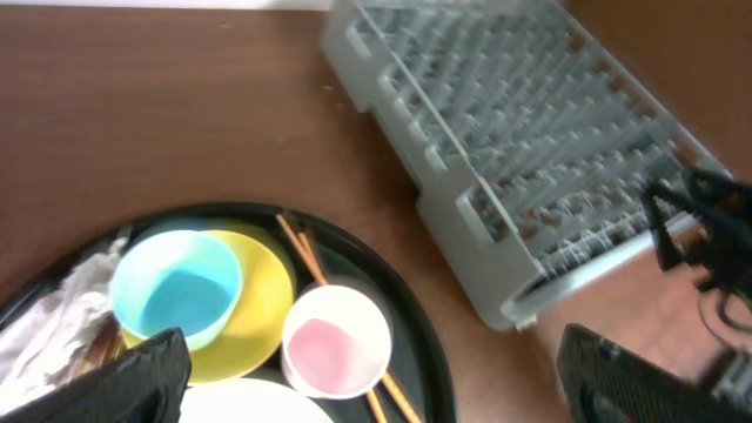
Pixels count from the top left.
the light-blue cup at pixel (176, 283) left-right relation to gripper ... left
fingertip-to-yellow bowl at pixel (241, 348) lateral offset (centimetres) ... left: 10
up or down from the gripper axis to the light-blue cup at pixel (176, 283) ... down
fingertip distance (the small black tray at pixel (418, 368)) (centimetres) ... 29
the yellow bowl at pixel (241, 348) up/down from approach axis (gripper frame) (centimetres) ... down: 14
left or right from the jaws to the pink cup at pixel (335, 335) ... left
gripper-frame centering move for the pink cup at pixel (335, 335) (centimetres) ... left: 3, down: 14
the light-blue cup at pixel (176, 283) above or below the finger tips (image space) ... above
